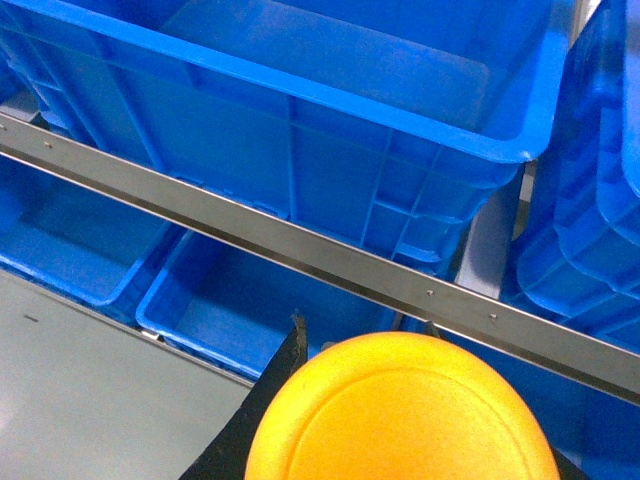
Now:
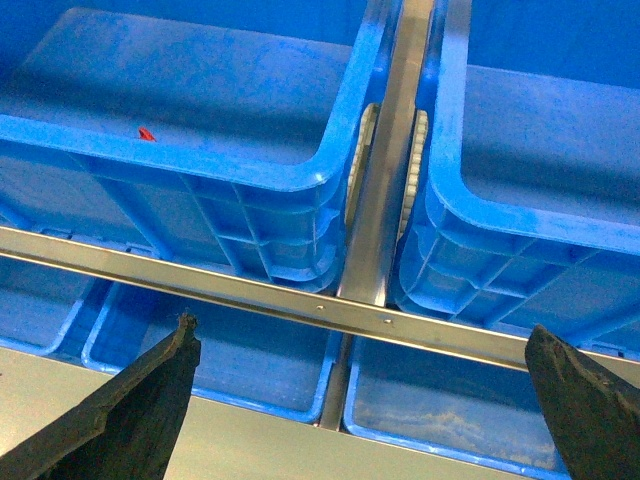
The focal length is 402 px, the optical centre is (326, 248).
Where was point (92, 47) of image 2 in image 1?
[224, 20]
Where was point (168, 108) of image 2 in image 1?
hidden
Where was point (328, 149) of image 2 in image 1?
[530, 133]
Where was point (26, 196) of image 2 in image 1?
[190, 138]
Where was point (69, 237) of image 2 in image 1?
[201, 188]
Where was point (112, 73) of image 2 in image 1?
[241, 46]
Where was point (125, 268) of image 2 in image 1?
[241, 225]
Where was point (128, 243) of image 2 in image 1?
[255, 202]
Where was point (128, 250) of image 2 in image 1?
[257, 209]
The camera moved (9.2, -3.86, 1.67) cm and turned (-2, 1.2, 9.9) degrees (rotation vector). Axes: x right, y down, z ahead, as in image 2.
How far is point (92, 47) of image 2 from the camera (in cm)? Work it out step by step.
Match in image 1: (224, 20)
Lens distortion: small
With the camera's turn undone = (224, 20) rotated by (2, -1.2, -9.9) degrees = (173, 22)
Shift in x = 173 - 92 = 81 px
Pixels from centre = 173 - 326 = -153 px
Depth = (focal length * move right - pixels from centre * move ahead) / shift = (402 * 9.2 - (-153) * 1.67) / 81 = (3698.4 - (-255.51)) / 81 = 3953.91 / 81 = 48.8 cm
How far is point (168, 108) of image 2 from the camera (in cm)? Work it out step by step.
Match in image 1: hidden, so can't triangulate
Depth by eye ~ 44.0 cm
